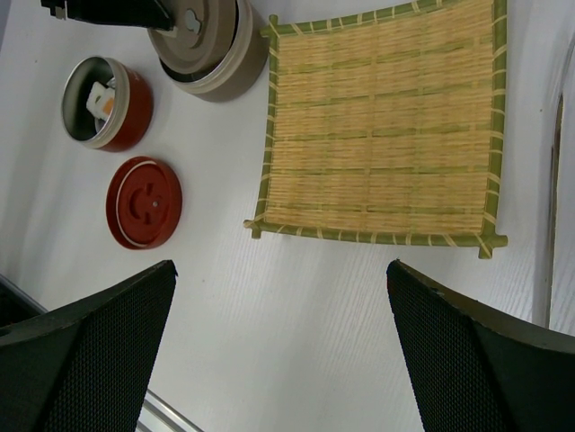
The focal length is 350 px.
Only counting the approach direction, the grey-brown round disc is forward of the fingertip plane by 260 mm.
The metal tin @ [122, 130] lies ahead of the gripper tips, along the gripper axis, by 279 mm.
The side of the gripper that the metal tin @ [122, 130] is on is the left.
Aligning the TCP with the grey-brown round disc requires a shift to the left.
